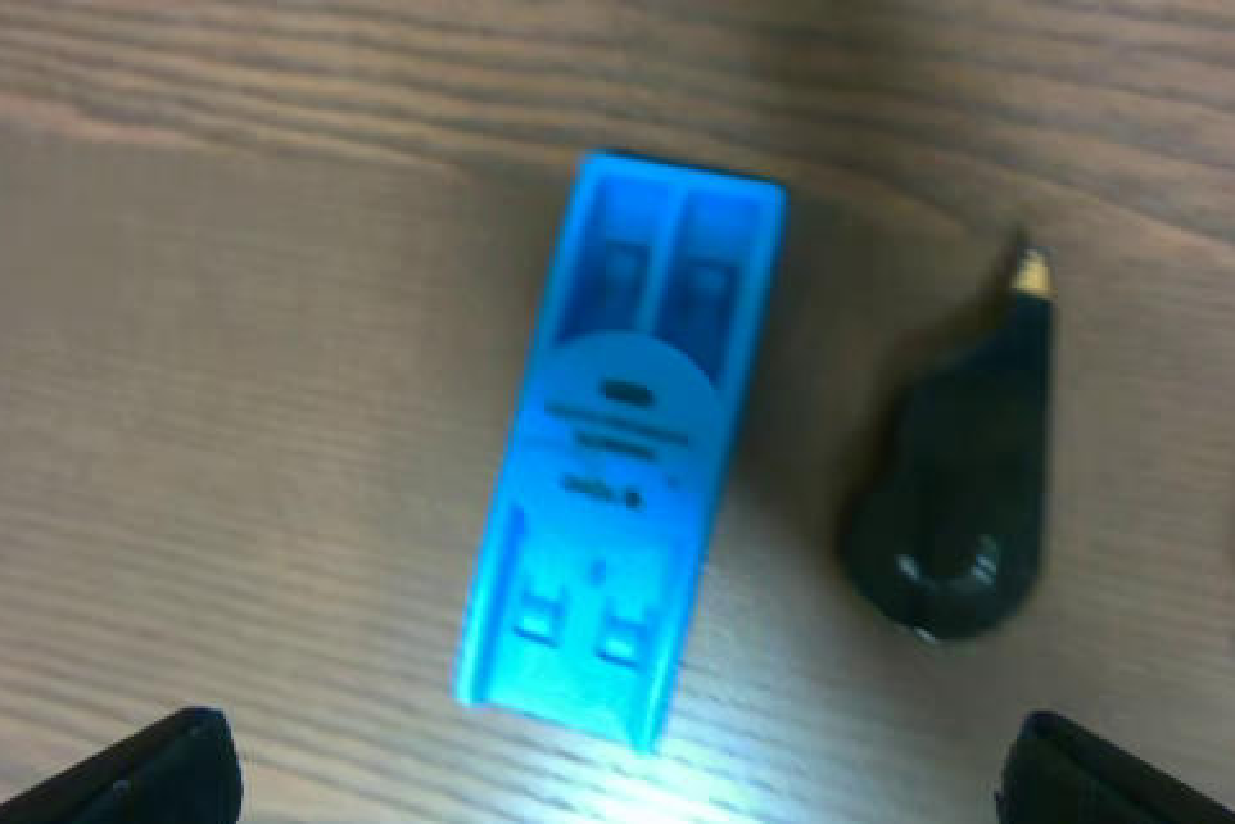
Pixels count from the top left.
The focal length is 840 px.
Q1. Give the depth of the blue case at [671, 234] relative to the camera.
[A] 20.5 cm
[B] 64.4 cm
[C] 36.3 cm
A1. A

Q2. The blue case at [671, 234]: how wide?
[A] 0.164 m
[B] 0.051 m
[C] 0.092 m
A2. B

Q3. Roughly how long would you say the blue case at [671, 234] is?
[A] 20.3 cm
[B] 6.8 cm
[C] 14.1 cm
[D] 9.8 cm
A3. C

